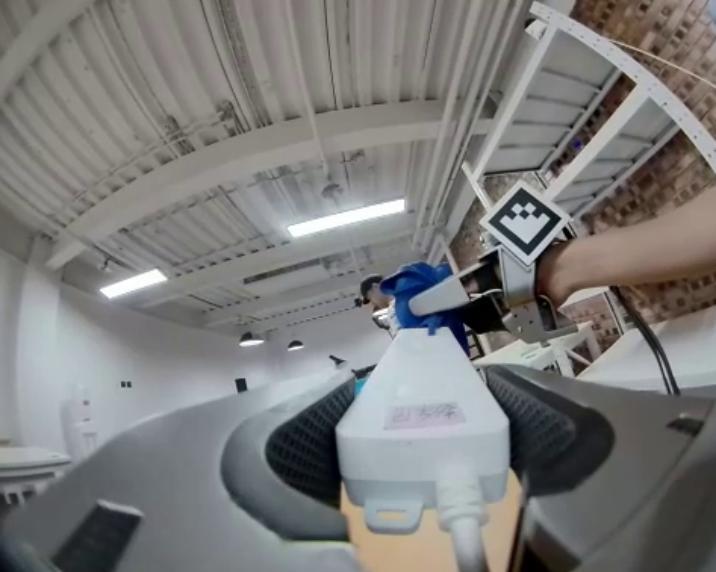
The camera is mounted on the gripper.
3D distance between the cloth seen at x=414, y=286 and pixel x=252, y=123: 2.08 metres
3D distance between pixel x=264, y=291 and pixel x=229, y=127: 2.90 metres
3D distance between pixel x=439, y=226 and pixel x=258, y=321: 4.24 metres
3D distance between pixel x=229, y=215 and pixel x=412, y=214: 2.45 metres
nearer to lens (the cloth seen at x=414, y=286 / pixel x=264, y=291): The cloth seen at x=414, y=286
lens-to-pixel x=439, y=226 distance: 3.32 metres
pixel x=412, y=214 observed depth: 3.23 metres
